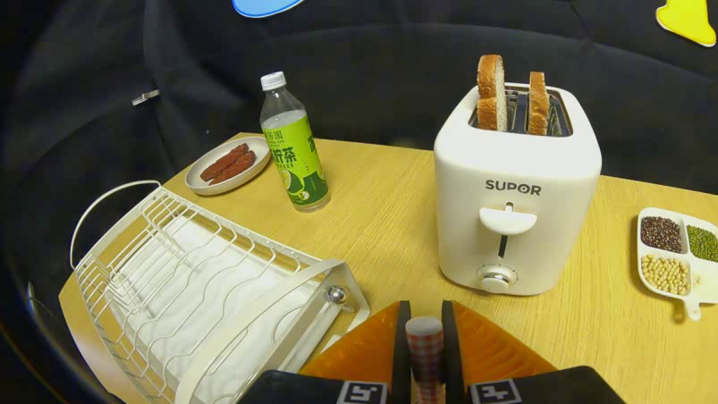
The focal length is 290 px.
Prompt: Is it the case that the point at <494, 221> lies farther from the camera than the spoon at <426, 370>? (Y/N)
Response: Y

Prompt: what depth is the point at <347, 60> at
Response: 0.495 m

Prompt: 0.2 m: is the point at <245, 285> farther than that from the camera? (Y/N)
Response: Y

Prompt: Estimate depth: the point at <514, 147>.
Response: 0.162 m

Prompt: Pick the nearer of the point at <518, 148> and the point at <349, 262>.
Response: the point at <518, 148>

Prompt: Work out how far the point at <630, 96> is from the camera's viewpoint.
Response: 0.296 m

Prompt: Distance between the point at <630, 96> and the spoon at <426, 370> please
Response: 0.543 m

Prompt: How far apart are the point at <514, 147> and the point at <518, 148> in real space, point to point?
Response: 0.003 m

